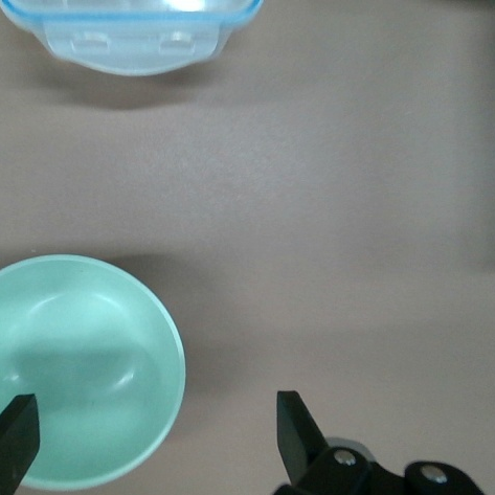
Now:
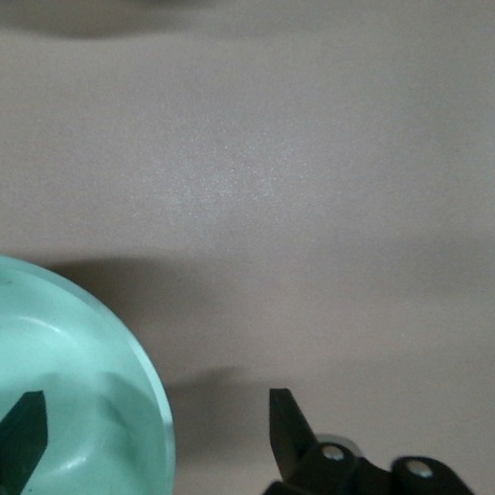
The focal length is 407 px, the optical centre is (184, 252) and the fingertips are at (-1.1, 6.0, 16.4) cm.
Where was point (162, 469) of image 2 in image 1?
[175, 397]
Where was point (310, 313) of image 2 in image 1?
[276, 292]
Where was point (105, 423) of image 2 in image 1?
[139, 362]
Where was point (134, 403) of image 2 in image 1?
[161, 351]
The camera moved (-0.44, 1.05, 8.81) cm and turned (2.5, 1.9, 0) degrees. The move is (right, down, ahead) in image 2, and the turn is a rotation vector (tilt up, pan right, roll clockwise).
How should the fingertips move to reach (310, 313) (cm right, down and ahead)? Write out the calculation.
Match in image 1: (276, 292)
Lens distortion: small
Without the rotation = (276, 292) rotated by (-2.5, -1.9, 0) degrees = (262, 310)
Shift in x = 262 - 310 = -48 px
Pixels from centre = 262 - 184 = 78 px
Depth = (focal length * move right - pixels from centre * move ahead) / shift = (407 * (-0.44) - 78 * 8.81) / (-48) = (-179.08 - 687.18) / (-48) = -866.26 / (-48) = 18.0 cm
Right of the camera = (x - centre x) * depth / focal length = (310 - 184) * 18.0 / 407 = 5.6 cm
Down from the camera = (y - centre y) * depth / focal length = (313 - 252) * 18.0 / 407 = 2.7 cm
Offset = (right, down, depth) - fingertips = (5.6, 2.7, 18.0) - (-1.1, 6.0, 16.4) = (6.7, -3.3, 1.6) cm
Would closing now pinch that exact spot? no
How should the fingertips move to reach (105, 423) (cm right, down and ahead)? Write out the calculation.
Match in image 1: (139, 362)
Lens distortion: small
Without the rotation = (139, 362) rotated by (-2.5, -1.9, 0) degrees = (125, 382)
Shift in y = 382 - 423 = -41 px
Pixels from centre = 382 - 252 = 130 px
Depth = (focal length * move down - pixels from centre * move ahead) / shift = (407 * 1.05 - 130 * 8.81) / (-41) = (427.35 - 1145.3) / (-41) = -717.95 / (-41) = 17.5 cm
Right of the camera = (x - centre x) * depth / focal length = (105 - 184) * 17.5 / 407 = -3.4 cm
Down from the camera = (y - centre y) * depth / focal length = (423 - 252) * 17.5 / 407 = 7.4 cm
Offset = (right, down, depth) - fingertips = (-3.4, 7.4, 17.5) - (-1.1, 6.0, 16.4) = (-2.3, 1.4, 1.1) cm
Would closing now pinch that exact spot? maybe
